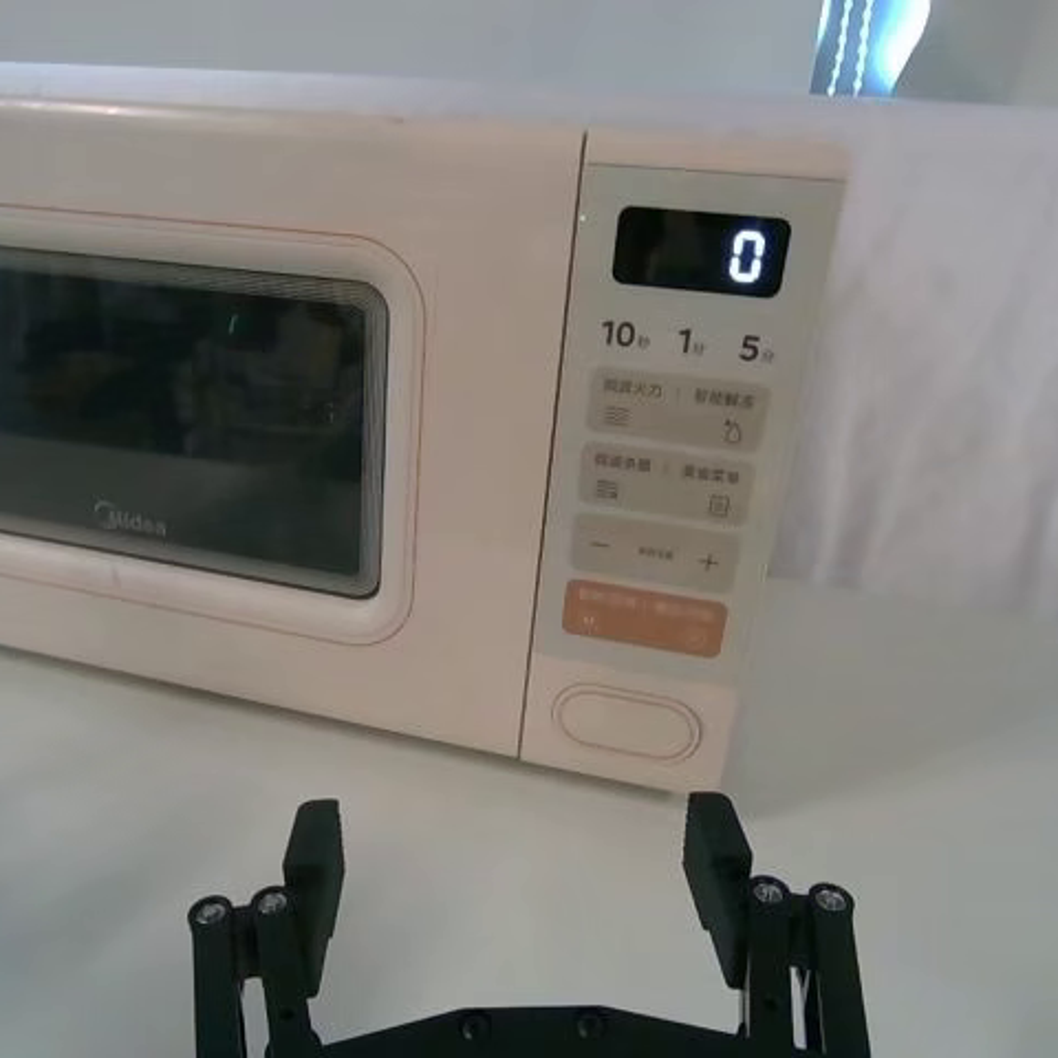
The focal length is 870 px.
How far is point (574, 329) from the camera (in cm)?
28.8
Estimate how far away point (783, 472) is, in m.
0.289
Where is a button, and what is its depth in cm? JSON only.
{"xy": [602, 717], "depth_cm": 33.9}
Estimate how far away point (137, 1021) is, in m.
0.253
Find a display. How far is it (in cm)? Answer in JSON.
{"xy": [666, 247], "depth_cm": 27.2}
